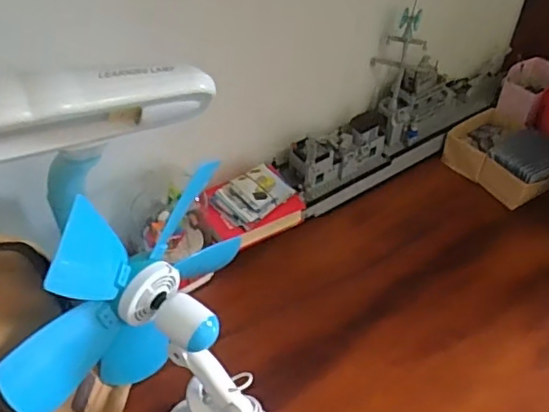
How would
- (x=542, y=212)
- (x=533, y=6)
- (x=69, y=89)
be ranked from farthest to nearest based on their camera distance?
1. (x=533, y=6)
2. (x=542, y=212)
3. (x=69, y=89)

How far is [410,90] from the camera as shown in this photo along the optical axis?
0.900m

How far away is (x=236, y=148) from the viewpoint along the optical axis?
35.10 inches

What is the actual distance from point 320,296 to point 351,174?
0.667ft

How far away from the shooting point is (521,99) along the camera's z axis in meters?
0.999

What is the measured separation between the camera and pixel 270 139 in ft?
3.009

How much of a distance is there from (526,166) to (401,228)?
231 mm

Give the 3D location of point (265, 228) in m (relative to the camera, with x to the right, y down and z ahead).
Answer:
(-0.012, 0.032, 0.786)

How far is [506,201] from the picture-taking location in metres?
0.921

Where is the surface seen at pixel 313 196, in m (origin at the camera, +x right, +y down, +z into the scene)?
(0.062, -0.015, 0.871)

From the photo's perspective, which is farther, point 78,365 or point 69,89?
point 78,365

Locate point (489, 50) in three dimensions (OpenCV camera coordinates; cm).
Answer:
(42.3, -30.7, 109.2)

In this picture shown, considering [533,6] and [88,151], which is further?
[533,6]

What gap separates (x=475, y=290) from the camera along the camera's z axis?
79.3 centimetres

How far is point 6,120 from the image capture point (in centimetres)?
38.5

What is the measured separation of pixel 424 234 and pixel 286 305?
244 millimetres

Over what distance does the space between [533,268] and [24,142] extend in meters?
0.696

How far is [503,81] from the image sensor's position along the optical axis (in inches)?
40.59

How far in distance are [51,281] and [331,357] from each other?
40.8 centimetres

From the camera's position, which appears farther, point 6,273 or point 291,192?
point 291,192

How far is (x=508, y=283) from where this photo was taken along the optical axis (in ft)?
2.603

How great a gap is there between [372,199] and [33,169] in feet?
1.709

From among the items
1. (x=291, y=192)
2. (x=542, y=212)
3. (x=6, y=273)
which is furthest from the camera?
(x=542, y=212)
